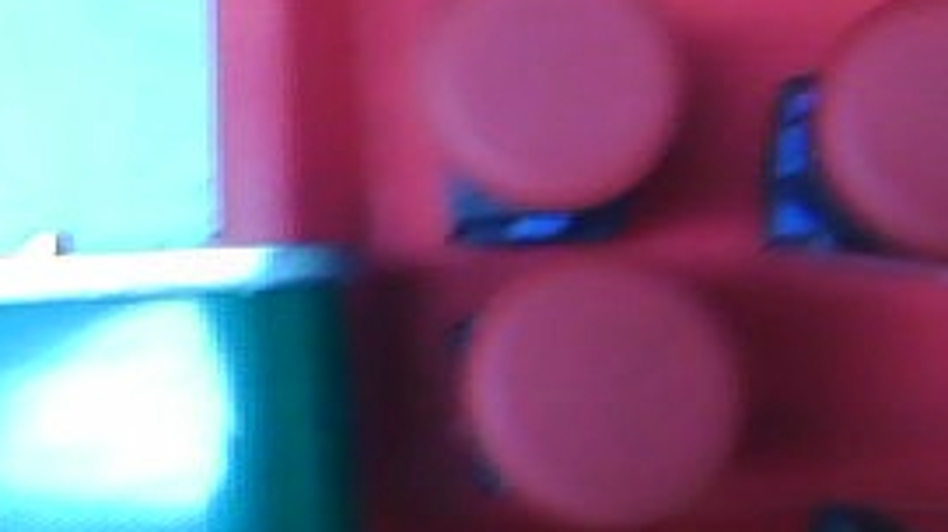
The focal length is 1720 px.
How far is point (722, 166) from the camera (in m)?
0.31
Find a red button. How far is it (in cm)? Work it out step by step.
Position in the image: (596, 376)
Opposite edges: (463, 393), (743, 393)
Size in the image = 743 - 463 = 280 px
Physical size ≈ 3.8 cm
Distance from the camera = focal length · physical size / size in the image = 1720 · 3.8 / 280 = 23.3 cm
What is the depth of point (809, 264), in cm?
30.8
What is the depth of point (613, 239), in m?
0.31
